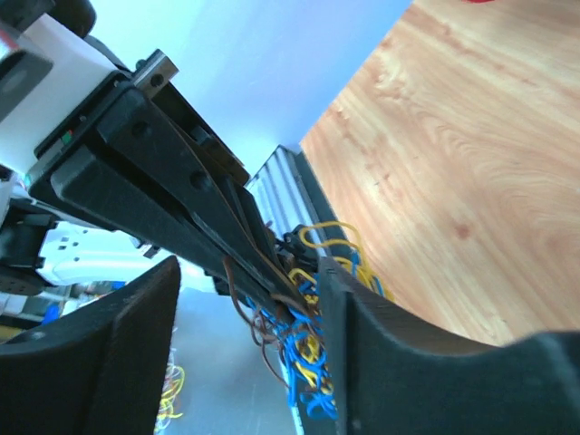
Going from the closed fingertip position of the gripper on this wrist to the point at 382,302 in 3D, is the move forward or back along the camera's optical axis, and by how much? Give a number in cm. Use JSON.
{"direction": "back", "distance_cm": 4.8}

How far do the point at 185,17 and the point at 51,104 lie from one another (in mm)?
474

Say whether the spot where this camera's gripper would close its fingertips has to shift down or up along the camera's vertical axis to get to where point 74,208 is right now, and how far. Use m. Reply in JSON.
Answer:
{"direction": "up", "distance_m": 0.022}

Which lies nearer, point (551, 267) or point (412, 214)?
point (551, 267)

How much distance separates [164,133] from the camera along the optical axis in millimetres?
152

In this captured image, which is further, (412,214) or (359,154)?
(359,154)

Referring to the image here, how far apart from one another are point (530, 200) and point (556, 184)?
2.2 centimetres

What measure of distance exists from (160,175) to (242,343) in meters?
0.494

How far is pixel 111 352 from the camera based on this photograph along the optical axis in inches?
3.12

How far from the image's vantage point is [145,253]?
39.5cm

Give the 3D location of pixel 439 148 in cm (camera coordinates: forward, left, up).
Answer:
(44.2, -16.6, 7.7)

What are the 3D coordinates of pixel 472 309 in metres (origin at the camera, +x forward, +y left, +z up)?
(0.350, -0.159, -0.080)

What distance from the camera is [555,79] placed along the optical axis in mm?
366

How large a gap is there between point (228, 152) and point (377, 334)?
0.500 feet

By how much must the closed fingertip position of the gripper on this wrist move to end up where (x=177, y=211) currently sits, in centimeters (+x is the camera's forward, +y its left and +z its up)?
(2.0, 3.5, 2.1)

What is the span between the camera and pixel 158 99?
0.178 m

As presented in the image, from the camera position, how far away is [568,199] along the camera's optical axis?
12.71 inches

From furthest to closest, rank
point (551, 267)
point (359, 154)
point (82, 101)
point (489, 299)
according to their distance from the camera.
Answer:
point (359, 154) → point (489, 299) → point (551, 267) → point (82, 101)

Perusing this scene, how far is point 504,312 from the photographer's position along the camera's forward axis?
0.329m

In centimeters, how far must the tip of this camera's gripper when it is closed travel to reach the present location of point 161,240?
4.7

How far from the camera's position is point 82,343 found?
6.8 centimetres

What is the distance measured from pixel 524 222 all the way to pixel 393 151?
18.9cm

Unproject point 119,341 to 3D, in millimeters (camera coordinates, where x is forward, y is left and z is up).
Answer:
(84, 38, -27)

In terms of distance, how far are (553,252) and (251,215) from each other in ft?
0.831

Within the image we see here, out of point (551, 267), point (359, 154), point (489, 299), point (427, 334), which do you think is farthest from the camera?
point (359, 154)

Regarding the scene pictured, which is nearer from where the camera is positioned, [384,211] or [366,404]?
[366,404]

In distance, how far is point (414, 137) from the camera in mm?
476
